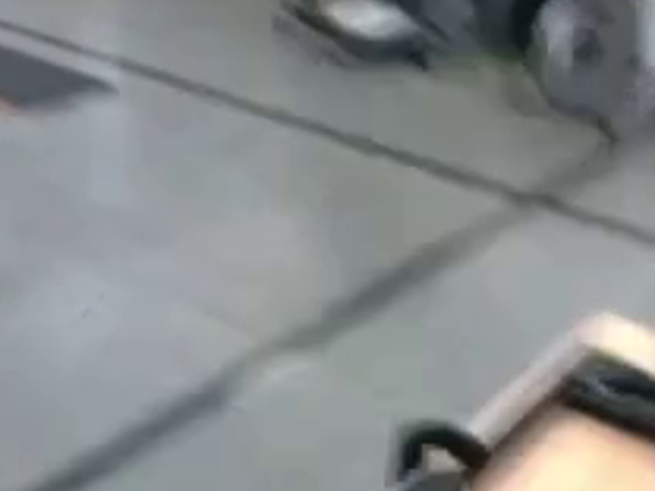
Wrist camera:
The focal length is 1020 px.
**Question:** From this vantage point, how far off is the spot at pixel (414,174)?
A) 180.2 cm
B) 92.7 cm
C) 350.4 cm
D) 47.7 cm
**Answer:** C) 350.4 cm

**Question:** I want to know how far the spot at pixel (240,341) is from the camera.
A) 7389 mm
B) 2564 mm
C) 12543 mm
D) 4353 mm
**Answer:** B) 2564 mm

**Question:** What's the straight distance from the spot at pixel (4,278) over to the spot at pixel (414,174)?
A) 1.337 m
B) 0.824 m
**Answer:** A) 1.337 m

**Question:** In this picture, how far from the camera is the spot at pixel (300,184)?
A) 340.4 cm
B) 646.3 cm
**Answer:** A) 340.4 cm

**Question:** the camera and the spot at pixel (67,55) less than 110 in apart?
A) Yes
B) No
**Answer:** B) No

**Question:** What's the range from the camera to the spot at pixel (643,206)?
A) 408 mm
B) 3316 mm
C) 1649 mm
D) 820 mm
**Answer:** B) 3316 mm

